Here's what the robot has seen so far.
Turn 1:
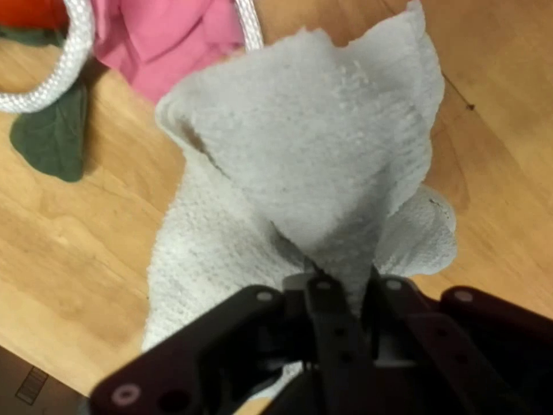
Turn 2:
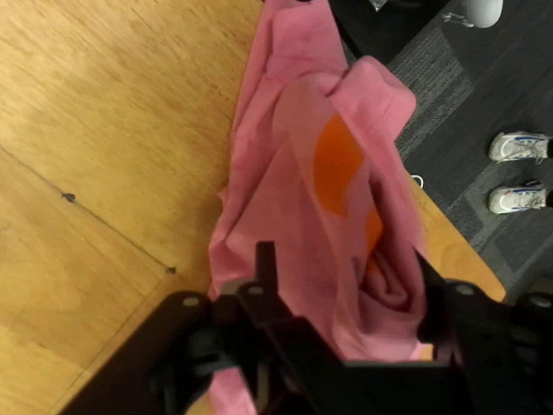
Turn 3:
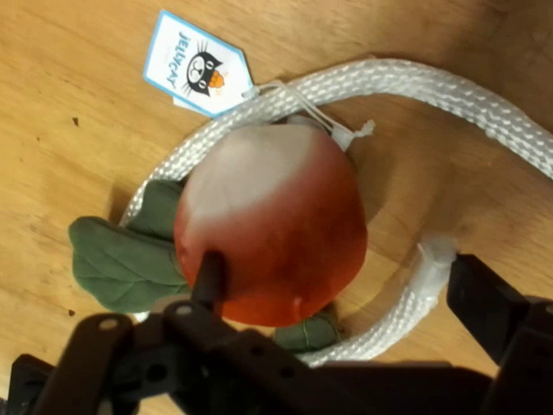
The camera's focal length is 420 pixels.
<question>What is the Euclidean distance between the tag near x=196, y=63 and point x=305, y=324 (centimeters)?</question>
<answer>15.0</answer>
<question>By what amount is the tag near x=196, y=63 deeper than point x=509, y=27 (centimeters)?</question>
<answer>2.8</answer>
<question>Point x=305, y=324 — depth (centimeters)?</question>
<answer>24.0</answer>
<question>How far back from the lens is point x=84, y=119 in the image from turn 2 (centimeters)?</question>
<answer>20.7</answer>
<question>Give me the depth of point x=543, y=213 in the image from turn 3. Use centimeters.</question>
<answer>19.1</answer>
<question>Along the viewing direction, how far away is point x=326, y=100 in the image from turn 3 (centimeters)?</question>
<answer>18.0</answer>
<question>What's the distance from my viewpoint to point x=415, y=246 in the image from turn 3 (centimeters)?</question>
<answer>21.1</answer>
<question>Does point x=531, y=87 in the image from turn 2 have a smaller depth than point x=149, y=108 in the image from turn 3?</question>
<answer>nope</answer>
